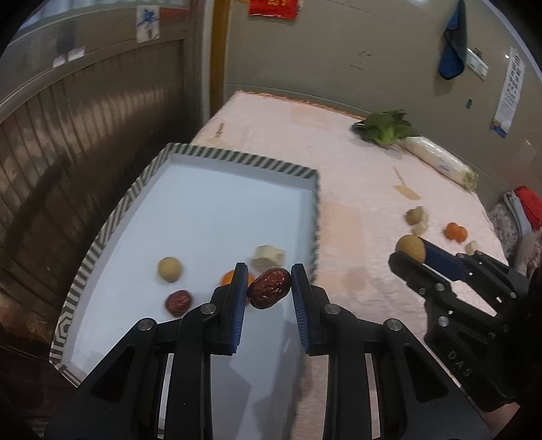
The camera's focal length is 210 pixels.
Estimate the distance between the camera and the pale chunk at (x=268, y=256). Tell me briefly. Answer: It's roughly 190 mm from the lens.
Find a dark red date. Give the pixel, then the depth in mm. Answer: (x=270, y=288), 108 mm
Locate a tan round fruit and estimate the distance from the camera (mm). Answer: (x=168, y=269), 179 mm
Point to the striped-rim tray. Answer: (x=237, y=159)
